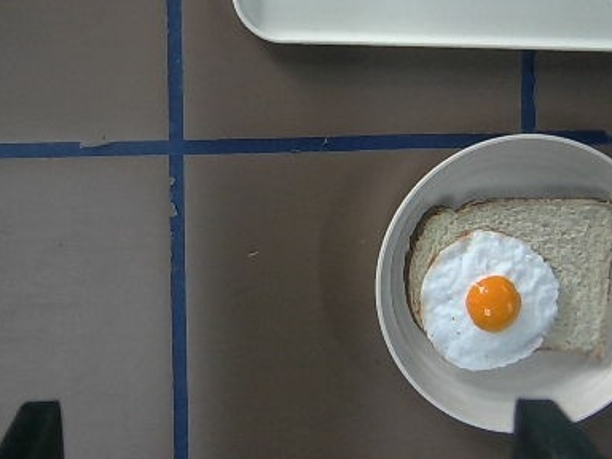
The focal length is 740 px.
<question>Give the distance from the end effector fingertips to the bread. I need it in mm. Leave out the unit.</question>
<answer>398</answer>
